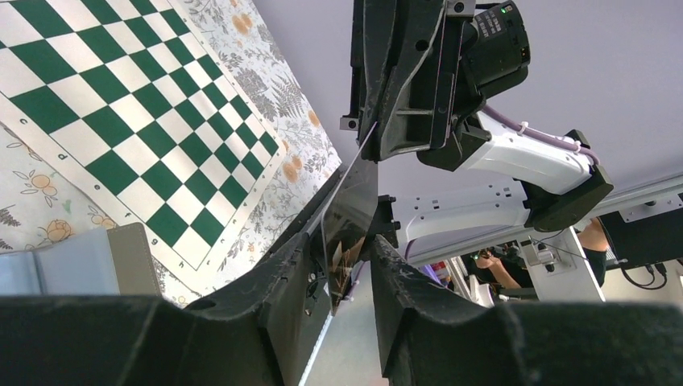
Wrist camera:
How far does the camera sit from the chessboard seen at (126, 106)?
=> 0.379 metres, roughly.
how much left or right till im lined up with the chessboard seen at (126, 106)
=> From here, 0.237 metres to the left.
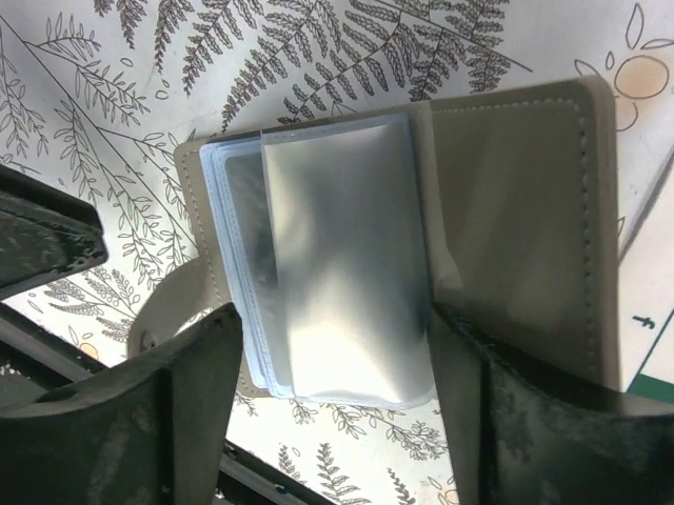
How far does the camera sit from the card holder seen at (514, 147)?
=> 0.099 metres, roughly.
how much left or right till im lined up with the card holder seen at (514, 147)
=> From here, 0.039 metres to the right.
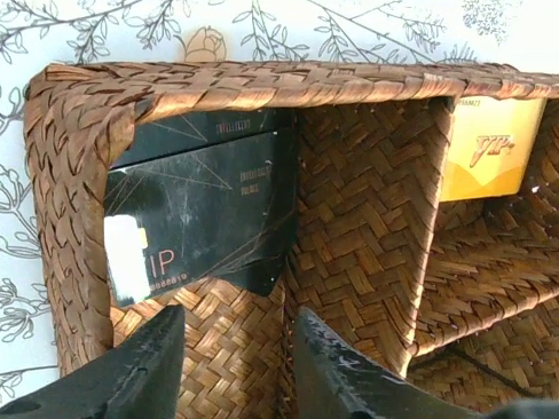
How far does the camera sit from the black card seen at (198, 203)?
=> 0.184 metres, roughly.
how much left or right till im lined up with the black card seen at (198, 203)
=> From here, 0.014 metres to the left.
